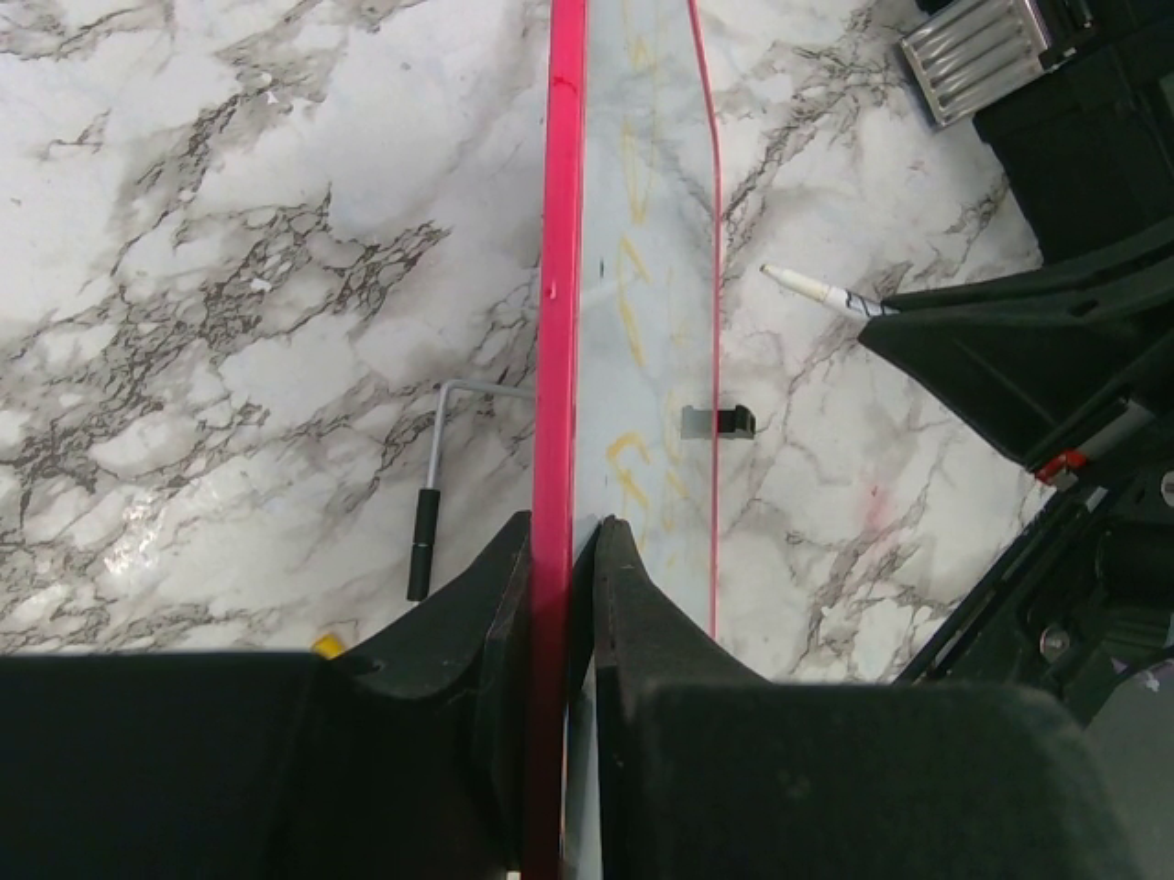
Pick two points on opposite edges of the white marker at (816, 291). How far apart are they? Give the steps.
Physical span ≈ 5.2 cm
Edges: (763, 272), (877, 314)
Span in the image = √((877 - 763)² + (314 - 272)²) = 121 px
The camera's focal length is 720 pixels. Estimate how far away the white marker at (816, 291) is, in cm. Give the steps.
Depth = focal length · physical span / span in the image = 720 · 5.2 / 121 = 30.9 cm
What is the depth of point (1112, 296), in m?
0.233
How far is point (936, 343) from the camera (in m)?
0.280
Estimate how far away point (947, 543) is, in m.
0.481
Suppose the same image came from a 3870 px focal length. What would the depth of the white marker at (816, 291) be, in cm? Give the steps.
Depth = focal length · physical span / span in the image = 3870 · 5.2 / 121 = 166.3 cm
